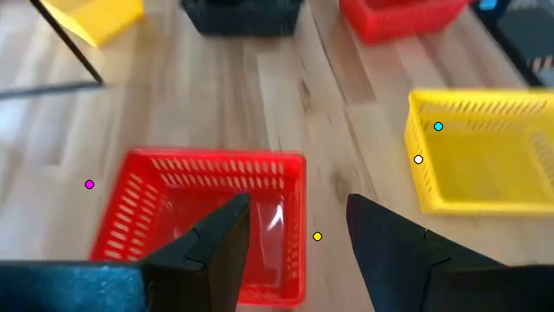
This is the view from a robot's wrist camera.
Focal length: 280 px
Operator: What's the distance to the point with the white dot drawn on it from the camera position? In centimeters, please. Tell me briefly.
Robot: Close to 25.3 centimeters.
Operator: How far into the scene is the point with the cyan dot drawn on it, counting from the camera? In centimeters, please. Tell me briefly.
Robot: The depth is 28.9 centimeters.
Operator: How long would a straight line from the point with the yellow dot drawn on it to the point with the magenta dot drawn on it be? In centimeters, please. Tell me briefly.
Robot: About 23.5 centimeters, straight-line.
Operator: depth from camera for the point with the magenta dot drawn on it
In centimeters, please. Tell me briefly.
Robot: The point with the magenta dot drawn on it sits about 28.4 centimeters away.
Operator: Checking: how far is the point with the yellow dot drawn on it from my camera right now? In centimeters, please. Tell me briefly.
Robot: The depth is 25.5 centimeters.
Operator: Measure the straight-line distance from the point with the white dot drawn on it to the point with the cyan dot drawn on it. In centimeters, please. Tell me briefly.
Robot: roughly 6.4 centimeters
